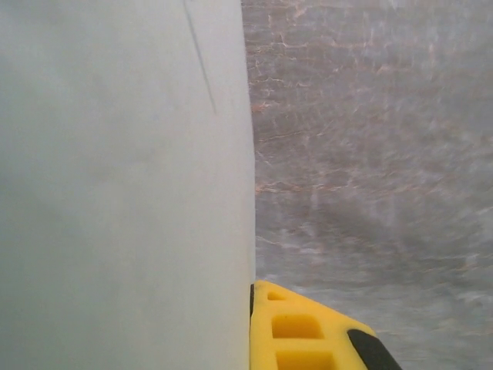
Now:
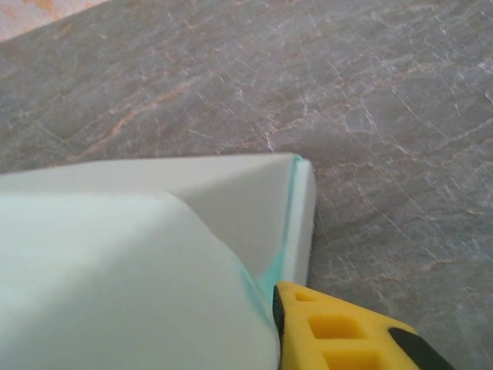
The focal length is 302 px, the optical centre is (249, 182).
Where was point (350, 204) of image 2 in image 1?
[351, 269]
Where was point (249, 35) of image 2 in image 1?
[331, 85]
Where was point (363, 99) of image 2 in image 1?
[392, 195]
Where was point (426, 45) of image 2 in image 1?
[455, 174]
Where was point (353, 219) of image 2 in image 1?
[348, 280]
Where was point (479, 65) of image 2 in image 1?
[479, 211]
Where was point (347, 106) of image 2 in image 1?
[380, 195]
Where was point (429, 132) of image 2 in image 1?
[423, 244]
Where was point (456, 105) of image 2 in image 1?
[450, 233]
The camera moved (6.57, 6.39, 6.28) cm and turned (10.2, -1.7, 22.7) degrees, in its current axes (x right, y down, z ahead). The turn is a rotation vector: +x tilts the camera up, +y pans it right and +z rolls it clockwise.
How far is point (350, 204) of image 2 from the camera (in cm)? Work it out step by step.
Match in image 1: (351, 269)
Lens distortion: small
Corrected for the turn = (351, 269) rotated by (-10.2, 1.7, -22.7) degrees = (406, 278)
Disparity in y = 278 - 204 = 74 px
Pixels from centre = 278 - 182 = 96 px
Depth = (focal length * move down - pixels from centre * move ahead) / disparity = (302 * 6.39 - 96 * 6.28) / 74 = (1929.78 - 602.88) / 74 = 1326.9 / 74 = 17.9 cm
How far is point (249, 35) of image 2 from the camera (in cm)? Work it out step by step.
Match in image 1: (331, 85)
Lens distortion: small
Corrected for the turn = (331, 85) rotated by (-10.2, 1.7, -22.7) degrees = (304, 116)
Disparity in y = 116 - 35 = 81 px
Pixels from centre = 116 - 182 = -66 px
Depth = (focal length * move down - pixels from centre * move ahead) / disparity = (302 * 6.39 - (-66) * 6.28) / 81 = (1929.78 - (-414.48)) / 81 = 2344.26 / 81 = 28.9 cm
